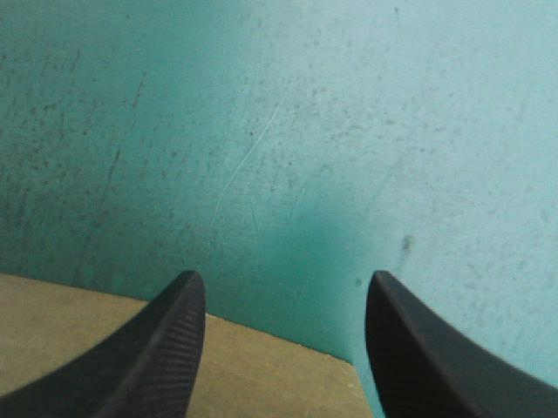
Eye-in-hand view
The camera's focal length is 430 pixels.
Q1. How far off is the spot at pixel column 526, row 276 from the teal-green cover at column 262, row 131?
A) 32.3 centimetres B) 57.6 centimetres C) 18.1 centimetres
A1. C)

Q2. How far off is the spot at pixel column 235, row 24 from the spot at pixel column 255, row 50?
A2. 2.1 centimetres.

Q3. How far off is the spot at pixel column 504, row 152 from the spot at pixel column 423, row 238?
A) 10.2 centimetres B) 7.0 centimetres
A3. B)

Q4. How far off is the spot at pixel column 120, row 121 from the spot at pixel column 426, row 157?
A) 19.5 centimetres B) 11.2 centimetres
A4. A)

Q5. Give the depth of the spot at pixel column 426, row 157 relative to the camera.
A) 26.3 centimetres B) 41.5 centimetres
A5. A)

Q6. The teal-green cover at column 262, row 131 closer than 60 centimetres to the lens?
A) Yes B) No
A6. A)

